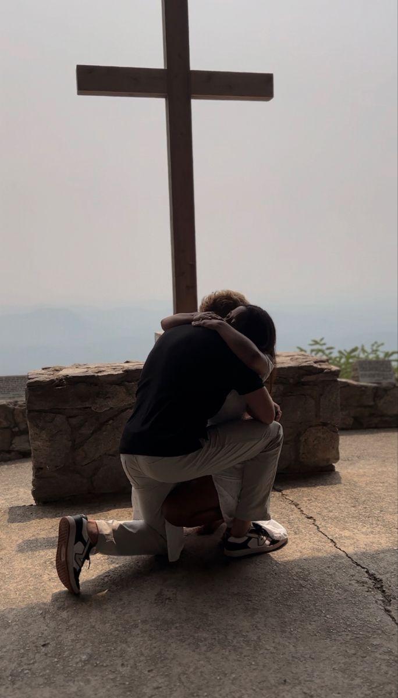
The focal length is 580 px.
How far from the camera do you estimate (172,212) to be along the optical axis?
3020mm

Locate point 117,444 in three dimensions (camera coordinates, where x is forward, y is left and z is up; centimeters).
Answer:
(313, 44, -51)

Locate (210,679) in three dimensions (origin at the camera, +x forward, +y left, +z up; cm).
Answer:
(150, -3, -85)

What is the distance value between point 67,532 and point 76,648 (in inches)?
15.4

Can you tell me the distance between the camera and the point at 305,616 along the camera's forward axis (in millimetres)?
1802

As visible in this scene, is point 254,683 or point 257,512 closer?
point 254,683

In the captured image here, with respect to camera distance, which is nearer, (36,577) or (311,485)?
(36,577)

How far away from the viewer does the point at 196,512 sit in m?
2.15

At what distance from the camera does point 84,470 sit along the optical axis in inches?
122

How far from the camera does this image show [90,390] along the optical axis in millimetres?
3068

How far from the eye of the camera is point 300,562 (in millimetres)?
2186

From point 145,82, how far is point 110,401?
1676 millimetres

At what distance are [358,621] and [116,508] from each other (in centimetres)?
152

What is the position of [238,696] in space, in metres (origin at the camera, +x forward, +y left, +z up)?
(1.43, -0.10, -0.85)

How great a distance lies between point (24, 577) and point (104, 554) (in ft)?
1.09

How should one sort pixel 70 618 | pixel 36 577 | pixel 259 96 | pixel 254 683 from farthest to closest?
pixel 259 96 > pixel 36 577 > pixel 70 618 > pixel 254 683

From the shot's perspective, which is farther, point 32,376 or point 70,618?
point 32,376

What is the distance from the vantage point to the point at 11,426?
449 cm

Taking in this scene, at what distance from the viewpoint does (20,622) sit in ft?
6.01

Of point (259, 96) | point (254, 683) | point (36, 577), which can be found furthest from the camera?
point (259, 96)

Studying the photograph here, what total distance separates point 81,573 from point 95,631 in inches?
17.7

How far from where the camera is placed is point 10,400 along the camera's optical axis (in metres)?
4.52

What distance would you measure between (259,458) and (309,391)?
4.26ft
